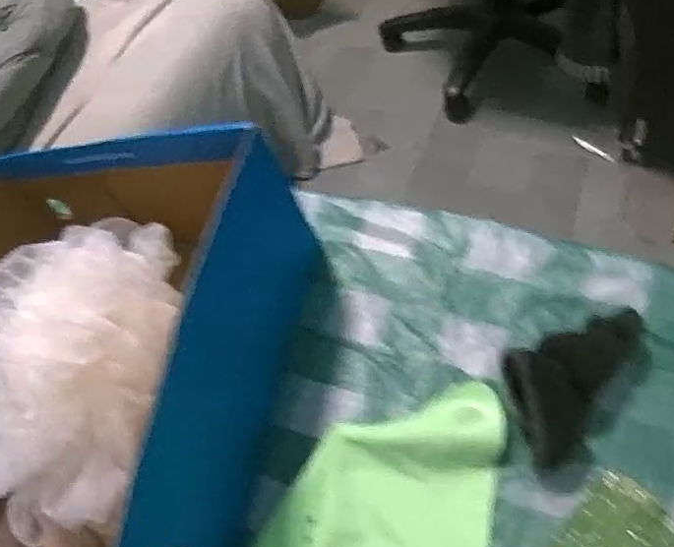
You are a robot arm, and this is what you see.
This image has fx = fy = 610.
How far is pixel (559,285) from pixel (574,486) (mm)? 114 millimetres
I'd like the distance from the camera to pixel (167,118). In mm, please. 1030 millimetres
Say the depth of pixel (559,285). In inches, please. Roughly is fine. 13 inches
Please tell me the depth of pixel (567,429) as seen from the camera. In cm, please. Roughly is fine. 26 centimetres
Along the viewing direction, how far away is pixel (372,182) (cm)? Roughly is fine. 136 centimetres
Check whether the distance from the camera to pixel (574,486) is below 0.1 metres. no
